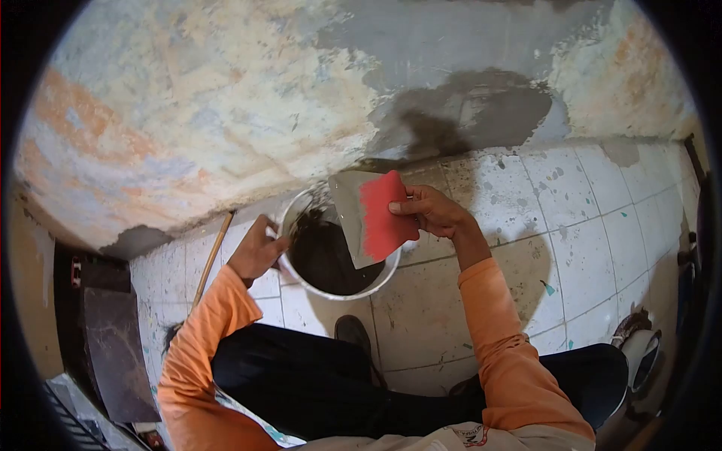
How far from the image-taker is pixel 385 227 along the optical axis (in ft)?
1.36

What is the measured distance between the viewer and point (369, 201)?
0.41 meters

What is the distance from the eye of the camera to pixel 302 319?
0.68 metres

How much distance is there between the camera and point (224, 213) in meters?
0.84

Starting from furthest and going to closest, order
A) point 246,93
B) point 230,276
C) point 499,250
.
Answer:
point 499,250 → point 246,93 → point 230,276

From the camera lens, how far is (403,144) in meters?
0.61

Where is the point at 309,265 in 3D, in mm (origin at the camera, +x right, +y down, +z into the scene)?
(-151, 99, 634)

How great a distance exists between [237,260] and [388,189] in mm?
288

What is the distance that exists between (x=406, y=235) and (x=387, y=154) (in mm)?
324

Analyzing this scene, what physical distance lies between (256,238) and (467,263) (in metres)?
0.36

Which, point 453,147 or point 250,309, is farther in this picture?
point 453,147

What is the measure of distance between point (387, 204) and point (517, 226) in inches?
18.23

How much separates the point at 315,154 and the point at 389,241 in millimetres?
353

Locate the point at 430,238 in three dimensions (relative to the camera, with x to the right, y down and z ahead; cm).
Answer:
(19.5, 2.4, 65.0)

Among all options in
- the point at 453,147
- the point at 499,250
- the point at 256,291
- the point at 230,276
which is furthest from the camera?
the point at 256,291

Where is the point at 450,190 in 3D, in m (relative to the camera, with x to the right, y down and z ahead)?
(0.271, -0.125, 0.675)

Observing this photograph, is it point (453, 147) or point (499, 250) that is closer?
point (499, 250)

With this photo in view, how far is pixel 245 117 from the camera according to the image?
405 mm

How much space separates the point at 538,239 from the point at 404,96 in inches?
22.40

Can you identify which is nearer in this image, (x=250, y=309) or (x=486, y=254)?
(x=250, y=309)

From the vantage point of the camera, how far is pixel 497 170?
656mm

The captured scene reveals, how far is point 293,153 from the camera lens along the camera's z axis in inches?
22.80

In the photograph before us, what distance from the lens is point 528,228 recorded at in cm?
58.5
